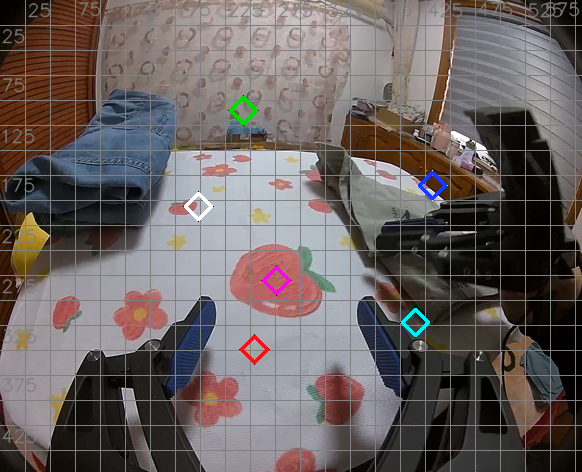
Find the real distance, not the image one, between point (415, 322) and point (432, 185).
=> 1453 mm.
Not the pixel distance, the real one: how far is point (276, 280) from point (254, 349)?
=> 63 mm.
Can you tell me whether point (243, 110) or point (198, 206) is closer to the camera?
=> Point (198, 206).
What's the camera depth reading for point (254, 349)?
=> 128 mm.
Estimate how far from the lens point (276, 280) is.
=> 178 mm.
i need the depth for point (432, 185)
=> 1275 mm.
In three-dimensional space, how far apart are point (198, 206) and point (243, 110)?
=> 1875 mm.
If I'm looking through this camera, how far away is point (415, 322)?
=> 161 mm.
